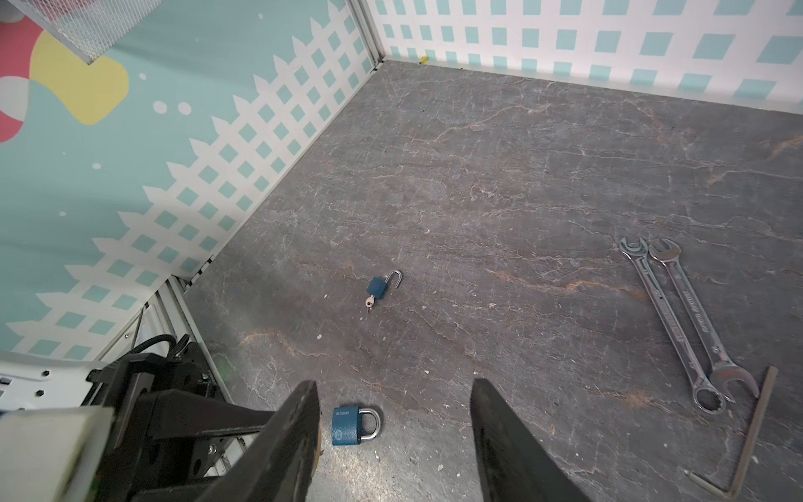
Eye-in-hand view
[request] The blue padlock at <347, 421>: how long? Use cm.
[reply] 5.9
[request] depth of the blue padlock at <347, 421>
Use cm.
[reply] 33.9
